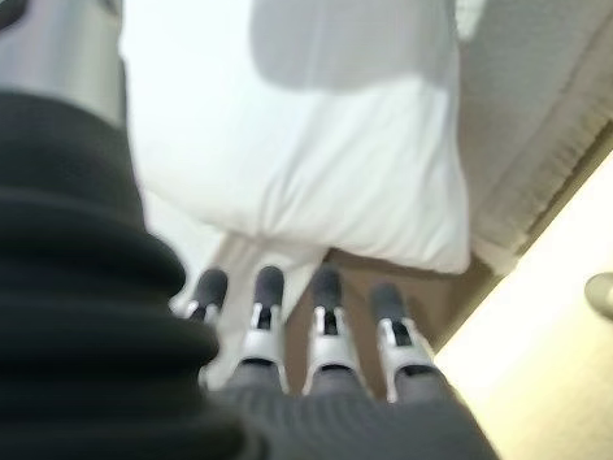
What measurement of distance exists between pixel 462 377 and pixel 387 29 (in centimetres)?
48.2

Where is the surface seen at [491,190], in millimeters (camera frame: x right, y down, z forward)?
(180, -40, 416)

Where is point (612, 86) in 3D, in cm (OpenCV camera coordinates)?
(29.2, -13.9, 41.9)

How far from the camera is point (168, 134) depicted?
407mm

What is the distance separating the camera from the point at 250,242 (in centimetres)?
46.8

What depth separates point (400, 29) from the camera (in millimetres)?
340

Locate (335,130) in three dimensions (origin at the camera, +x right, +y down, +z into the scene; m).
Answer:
(0.025, -0.087, 0.350)

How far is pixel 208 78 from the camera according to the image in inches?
15.25

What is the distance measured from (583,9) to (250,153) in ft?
1.068

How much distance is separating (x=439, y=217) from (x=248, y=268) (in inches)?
9.07

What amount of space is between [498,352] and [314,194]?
0.403 m

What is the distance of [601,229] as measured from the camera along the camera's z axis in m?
0.572

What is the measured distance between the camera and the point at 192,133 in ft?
1.286

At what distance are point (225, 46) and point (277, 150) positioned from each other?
0.120 meters

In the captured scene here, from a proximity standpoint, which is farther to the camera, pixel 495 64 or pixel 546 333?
pixel 546 333

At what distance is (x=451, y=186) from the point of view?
1.187 ft

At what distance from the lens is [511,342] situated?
59.5 cm

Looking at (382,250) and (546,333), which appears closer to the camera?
(382,250)

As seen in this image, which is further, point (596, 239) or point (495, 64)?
point (596, 239)

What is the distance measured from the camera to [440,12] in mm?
350

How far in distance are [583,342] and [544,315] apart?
0.050 m
